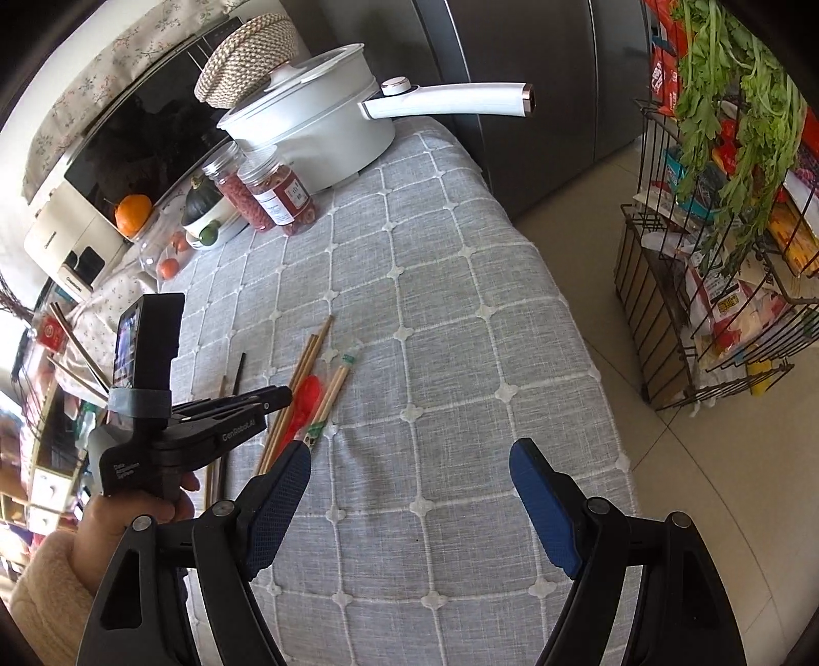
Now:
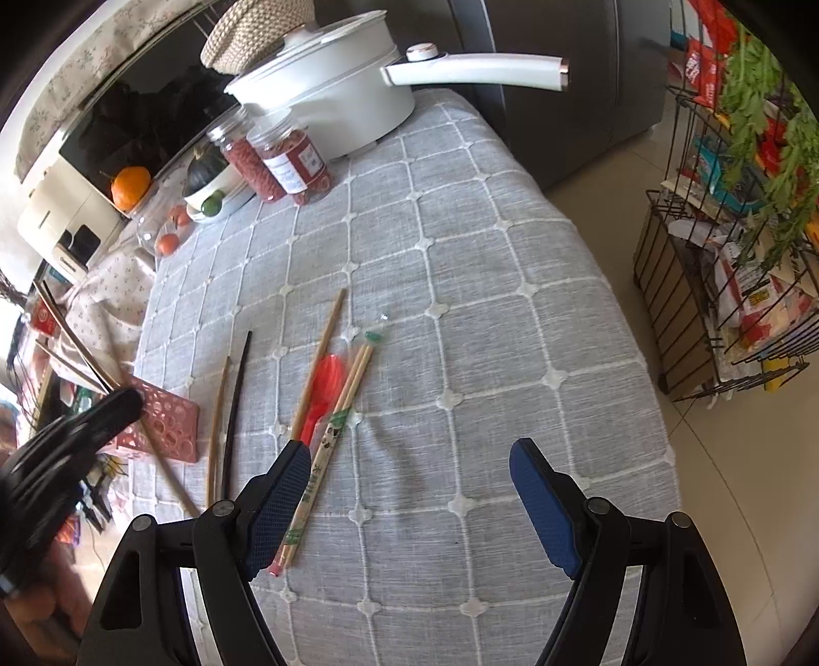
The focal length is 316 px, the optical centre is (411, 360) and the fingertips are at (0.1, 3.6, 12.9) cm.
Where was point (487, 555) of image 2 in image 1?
[444, 552]
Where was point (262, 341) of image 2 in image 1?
[254, 362]
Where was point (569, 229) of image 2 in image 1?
[530, 251]
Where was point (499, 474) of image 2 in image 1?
[455, 478]
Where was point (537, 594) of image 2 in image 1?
[492, 590]
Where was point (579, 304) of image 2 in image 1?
[533, 323]
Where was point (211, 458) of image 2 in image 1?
[208, 465]
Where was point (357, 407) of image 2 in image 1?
[333, 420]
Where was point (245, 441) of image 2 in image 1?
[238, 451]
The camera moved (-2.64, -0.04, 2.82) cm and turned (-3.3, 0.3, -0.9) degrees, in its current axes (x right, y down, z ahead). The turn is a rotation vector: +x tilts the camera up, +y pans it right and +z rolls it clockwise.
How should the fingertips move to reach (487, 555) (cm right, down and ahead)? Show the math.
Same point in image 1: (444, 552)
Lens distortion: too large to triangulate
Depth by eye ≈ 16.1 cm
Right of the camera ≈ 4.5 cm
Down from the camera ≈ 11.8 cm
Offset = (right, down, depth) - fingertips = (4.5, 11.8, 16.1) - (0.1, 3.6, 12.9) = (4.4, 8.2, 3.2) cm
Is that point where the fingertips would close? no
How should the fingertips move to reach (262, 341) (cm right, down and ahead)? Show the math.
Same point in image 1: (254, 362)
Lens distortion: too large to triangulate
Depth by eye ≈ 28.0 cm
Right of the camera ≈ -14.4 cm
Down from the camera ≈ -1.8 cm
Offset = (right, down, depth) - fingertips = (-14.4, -1.8, 28.0) - (0.1, 3.6, 12.9) = (-14.5, -5.4, 15.1) cm
Is that point where the fingertips would close? no
